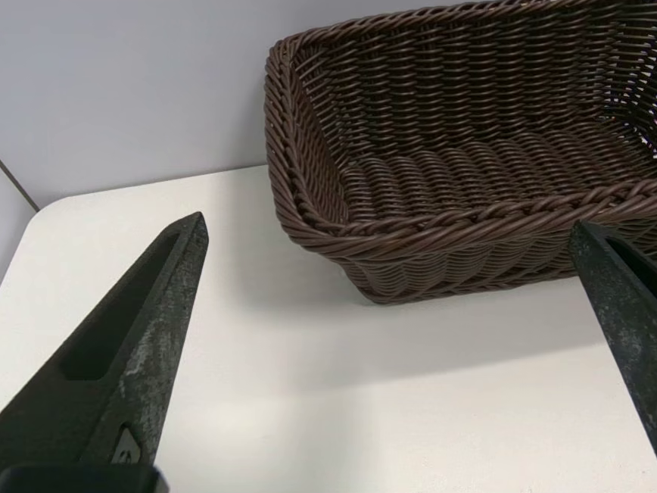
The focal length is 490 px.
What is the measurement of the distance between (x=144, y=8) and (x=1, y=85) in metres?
0.122

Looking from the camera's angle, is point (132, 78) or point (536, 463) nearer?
point (536, 463)

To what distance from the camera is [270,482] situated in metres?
0.245

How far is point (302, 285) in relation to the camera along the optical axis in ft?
1.073

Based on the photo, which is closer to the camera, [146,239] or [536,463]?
[536,463]

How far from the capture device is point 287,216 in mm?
227

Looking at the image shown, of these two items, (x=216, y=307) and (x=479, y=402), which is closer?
(x=479, y=402)

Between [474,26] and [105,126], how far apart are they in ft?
0.927

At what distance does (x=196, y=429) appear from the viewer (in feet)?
0.886

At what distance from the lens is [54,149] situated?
392 millimetres

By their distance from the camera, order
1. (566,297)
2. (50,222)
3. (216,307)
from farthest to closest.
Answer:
(50,222) > (216,307) > (566,297)

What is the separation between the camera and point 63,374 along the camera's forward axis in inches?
2.96

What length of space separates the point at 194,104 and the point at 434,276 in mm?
230

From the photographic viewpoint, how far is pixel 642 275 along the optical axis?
0.306 ft

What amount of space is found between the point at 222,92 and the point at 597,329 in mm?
301

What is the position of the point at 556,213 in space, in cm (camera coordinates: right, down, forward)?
(9.8, -1.4, 20.5)

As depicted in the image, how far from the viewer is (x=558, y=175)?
341mm

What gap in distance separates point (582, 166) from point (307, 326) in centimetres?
22.6

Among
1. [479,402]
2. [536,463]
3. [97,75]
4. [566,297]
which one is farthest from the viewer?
[97,75]

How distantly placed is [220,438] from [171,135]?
24.0 cm

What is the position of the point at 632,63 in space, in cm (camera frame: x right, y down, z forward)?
(22.2, -13.4, 34.5)

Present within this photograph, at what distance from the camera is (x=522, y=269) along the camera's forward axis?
28.0cm

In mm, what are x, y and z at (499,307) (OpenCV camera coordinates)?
(105, 37, 294)
